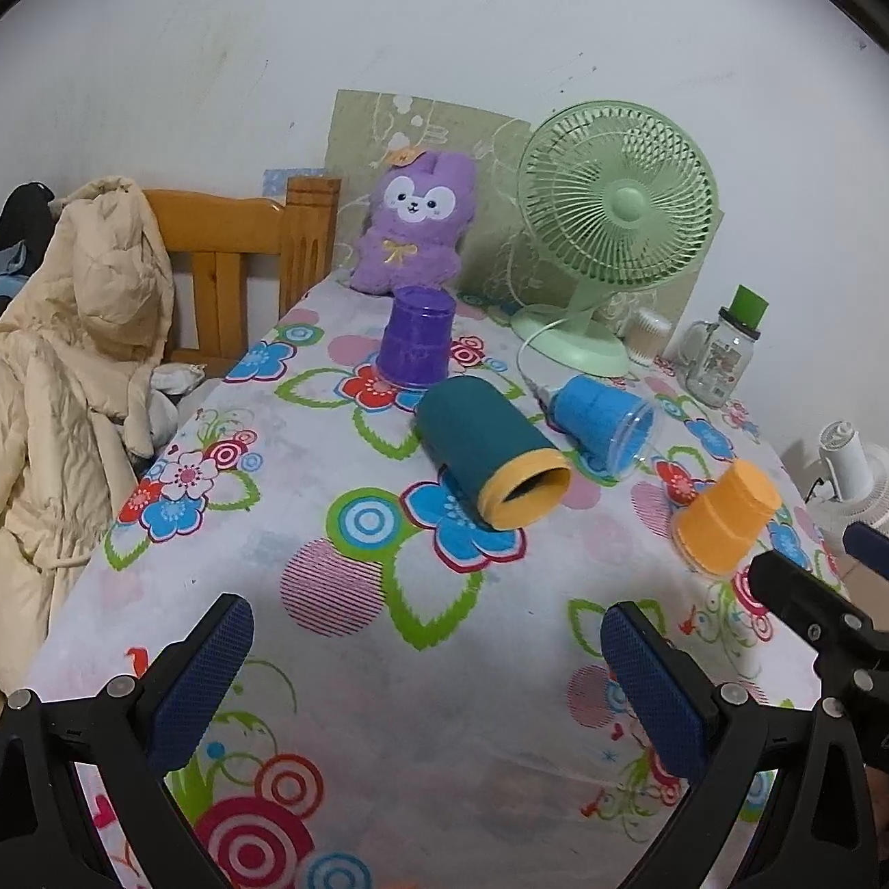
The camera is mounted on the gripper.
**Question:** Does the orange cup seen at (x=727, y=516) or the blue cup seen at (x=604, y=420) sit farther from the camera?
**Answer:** Given the orange cup seen at (x=727, y=516) and the blue cup seen at (x=604, y=420), the farther one from the lens is the blue cup.

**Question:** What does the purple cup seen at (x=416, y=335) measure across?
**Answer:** The estimated width of the purple cup seen at (x=416, y=335) is 5.8 centimetres.

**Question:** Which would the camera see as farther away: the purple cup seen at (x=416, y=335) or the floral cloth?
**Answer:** Comparing the floral cloth and the purple cup seen at (x=416, y=335), the more distant object is the purple cup.

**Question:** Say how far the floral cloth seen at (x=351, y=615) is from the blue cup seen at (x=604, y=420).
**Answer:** The floral cloth and the blue cup seen at (x=604, y=420) sit about 23.9 centimetres from each other.

